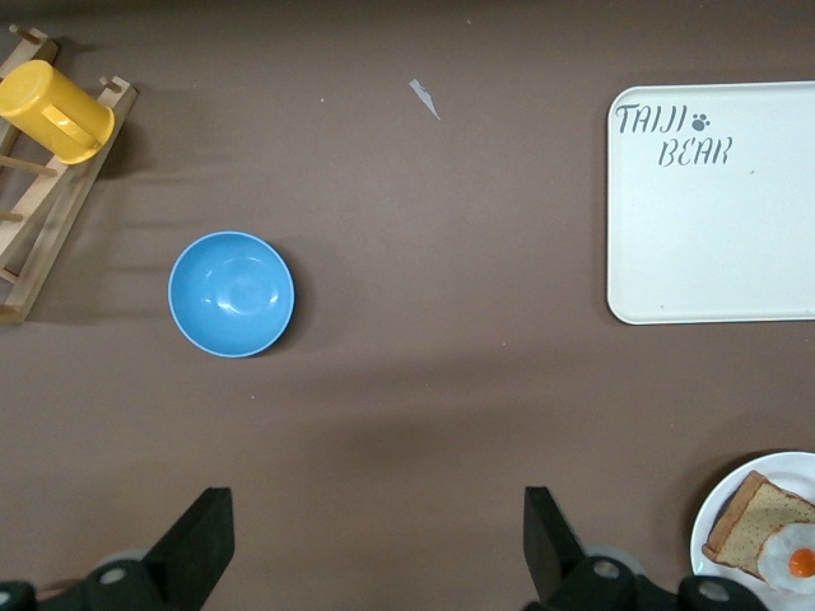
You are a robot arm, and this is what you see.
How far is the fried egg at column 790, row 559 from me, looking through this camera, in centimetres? 54.9 centimetres
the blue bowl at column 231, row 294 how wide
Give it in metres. 0.132 metres
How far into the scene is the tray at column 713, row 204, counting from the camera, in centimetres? 55.5 centimetres
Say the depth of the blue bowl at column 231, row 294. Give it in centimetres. 56.0 centimetres
